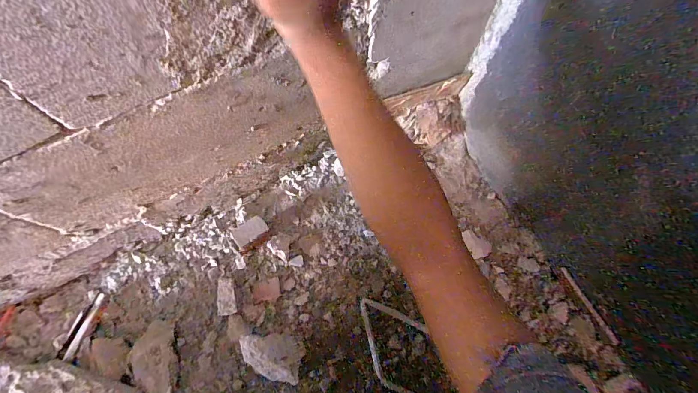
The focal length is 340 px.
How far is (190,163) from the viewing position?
0.480 meters

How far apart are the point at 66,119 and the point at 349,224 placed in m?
0.471

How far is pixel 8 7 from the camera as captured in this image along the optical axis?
223mm

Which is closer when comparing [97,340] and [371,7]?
[371,7]

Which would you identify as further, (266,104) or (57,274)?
(57,274)

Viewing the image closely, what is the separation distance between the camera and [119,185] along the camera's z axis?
439mm

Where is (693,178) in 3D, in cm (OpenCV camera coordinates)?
(31.8, -1.6, 31.5)

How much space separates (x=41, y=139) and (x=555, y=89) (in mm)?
599

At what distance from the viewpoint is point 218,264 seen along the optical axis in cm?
66.3

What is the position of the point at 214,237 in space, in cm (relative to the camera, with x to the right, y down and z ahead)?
(-26.5, 8.1, 67.1)

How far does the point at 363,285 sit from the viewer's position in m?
0.656

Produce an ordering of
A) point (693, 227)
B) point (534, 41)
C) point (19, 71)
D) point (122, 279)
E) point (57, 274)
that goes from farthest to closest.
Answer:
point (122, 279)
point (57, 274)
point (534, 41)
point (693, 227)
point (19, 71)

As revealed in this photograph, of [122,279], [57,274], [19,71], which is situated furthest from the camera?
[122,279]

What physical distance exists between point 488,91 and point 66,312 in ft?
2.722

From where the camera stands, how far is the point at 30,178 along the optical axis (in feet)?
1.159

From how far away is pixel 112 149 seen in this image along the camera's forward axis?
37.9 centimetres

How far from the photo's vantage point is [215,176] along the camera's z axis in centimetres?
54.8

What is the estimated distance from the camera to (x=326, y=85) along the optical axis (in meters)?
0.277

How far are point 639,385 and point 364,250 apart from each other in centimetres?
50.2

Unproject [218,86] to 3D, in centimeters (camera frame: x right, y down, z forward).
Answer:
(-14.6, -12.3, 38.2)

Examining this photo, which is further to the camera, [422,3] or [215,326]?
[215,326]

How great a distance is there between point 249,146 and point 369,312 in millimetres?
373

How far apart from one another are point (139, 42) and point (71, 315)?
0.547 m
